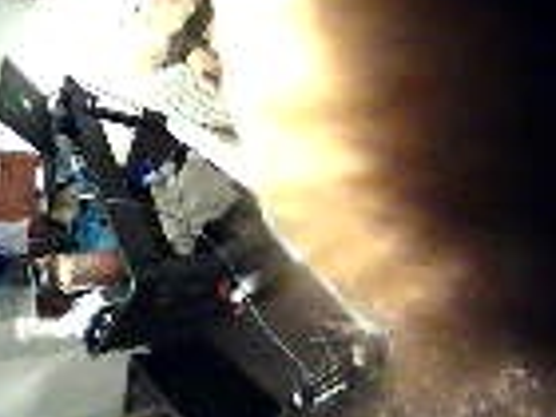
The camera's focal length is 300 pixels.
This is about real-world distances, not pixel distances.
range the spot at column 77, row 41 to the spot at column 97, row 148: 141 centimeters
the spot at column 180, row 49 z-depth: 70 centimeters
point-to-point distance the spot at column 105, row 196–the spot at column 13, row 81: 49 centimeters
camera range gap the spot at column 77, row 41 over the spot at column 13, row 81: 92 centimeters
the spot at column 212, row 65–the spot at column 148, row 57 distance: 18 centimeters
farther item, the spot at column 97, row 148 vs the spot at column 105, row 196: the spot at column 97, row 148
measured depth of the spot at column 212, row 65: 76 centimeters
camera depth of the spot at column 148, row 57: 69 centimeters
